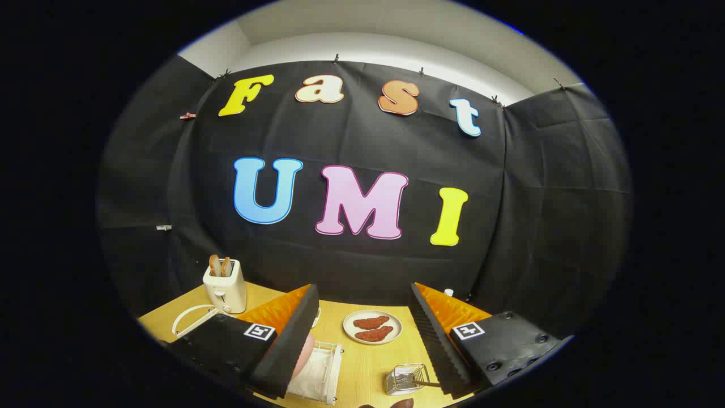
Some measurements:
Need to know the nearer one: pixel x=250, y=263 or the cream toaster @ x=225, y=288.

the cream toaster @ x=225, y=288

Need to know the nearer one: pixel x=493, y=182 or pixel x=418, y=343.

pixel x=418, y=343

Determine the distance from pixel x=493, y=182 to the cream toaster @ x=225, y=288. Answer in meters.

approximately 1.223 meters

i need the depth for pixel x=432, y=192
Answer in meters.

approximately 0.754 meters

How much is the distance from pixel x=279, y=269 to pixel x=418, y=343 (meters)?

approximately 0.637 meters

